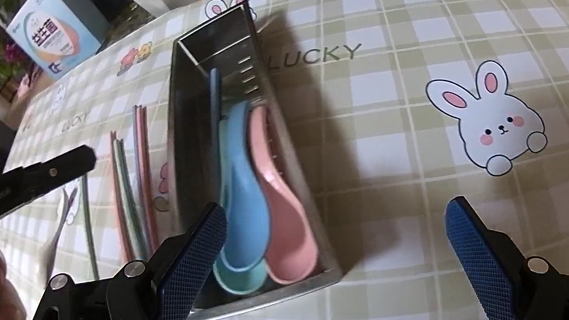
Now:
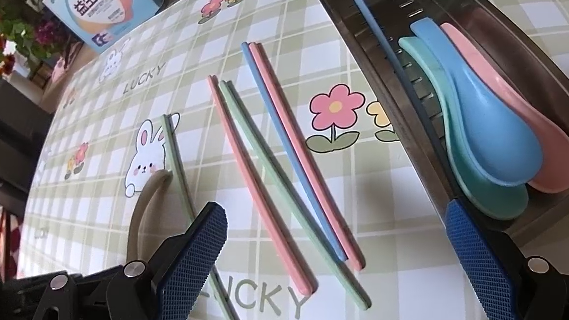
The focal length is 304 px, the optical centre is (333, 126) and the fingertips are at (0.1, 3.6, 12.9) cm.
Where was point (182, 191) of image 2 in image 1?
[86, 224]
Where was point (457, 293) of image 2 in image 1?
out of view
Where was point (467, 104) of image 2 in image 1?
[235, 192]
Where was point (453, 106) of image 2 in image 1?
[229, 192]
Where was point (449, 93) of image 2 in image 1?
[228, 180]
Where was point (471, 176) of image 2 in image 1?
[220, 255]
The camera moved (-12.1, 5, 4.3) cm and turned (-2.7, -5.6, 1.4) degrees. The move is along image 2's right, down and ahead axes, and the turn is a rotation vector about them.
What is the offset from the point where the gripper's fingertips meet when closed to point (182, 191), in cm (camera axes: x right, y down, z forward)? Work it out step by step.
Same point in image 1: (86, 224)
Lens distortion: too large to triangulate
Estimated depth ≈ 23.0 cm
Right of the camera ≈ -12.7 cm
Down from the camera ≈ 5.5 cm
From the fingertips = (right, down, depth) − fingertips = (-12.7, 5.5, 23.0) − (0.1, 3.6, 12.9) = (-12.8, 1.9, 10.1) cm
Would the fingertips close on that exact spot? no
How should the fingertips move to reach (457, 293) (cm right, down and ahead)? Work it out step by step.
Same point in image 1: out of view, so can't triangulate
Estimated depth ≈ 13.3 cm
Right of the camera ≈ 6.5 cm
Down from the camera ≈ 8.8 cm
From the fingertips = (right, down, depth) − fingertips = (6.5, 8.8, 13.3) − (0.1, 3.6, 12.9) = (6.4, 5.2, 0.4) cm
Would the fingertips close on that exact spot? no
